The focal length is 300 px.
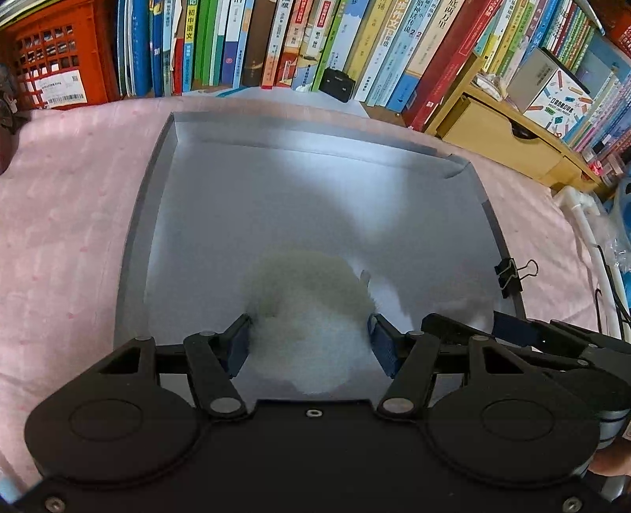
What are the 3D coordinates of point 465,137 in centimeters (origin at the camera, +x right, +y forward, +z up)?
(18.9, 31.4, 13.8)

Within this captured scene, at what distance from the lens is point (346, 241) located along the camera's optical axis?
8.62 inches

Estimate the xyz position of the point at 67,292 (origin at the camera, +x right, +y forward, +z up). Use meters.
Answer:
(-0.166, 0.146, -0.029)

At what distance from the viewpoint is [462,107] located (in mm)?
281

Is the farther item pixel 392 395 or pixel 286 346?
pixel 286 346

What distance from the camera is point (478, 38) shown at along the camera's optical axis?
0.671 ft

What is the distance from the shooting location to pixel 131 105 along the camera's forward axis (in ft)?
0.729

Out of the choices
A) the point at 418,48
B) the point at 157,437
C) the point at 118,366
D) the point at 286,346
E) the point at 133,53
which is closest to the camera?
the point at 157,437

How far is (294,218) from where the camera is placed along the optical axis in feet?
0.710

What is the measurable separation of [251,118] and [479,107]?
254 millimetres

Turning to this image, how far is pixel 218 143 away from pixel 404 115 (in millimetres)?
236

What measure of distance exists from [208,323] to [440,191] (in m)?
0.244

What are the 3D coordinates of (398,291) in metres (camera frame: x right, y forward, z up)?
(0.063, 0.211, -0.032)

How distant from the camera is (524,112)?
0.932 ft

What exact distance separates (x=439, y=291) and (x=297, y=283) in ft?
0.447

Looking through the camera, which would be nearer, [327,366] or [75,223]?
[327,366]

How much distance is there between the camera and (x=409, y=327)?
20.0 cm

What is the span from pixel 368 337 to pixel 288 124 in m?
0.179

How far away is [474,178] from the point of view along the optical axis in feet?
0.878

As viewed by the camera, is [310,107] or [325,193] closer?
[325,193]

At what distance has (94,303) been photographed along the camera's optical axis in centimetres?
15.0

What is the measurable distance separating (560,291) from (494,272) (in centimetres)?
16.6

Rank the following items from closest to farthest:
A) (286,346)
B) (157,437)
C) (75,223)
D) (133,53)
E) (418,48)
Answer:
(157,437)
(286,346)
(75,223)
(133,53)
(418,48)
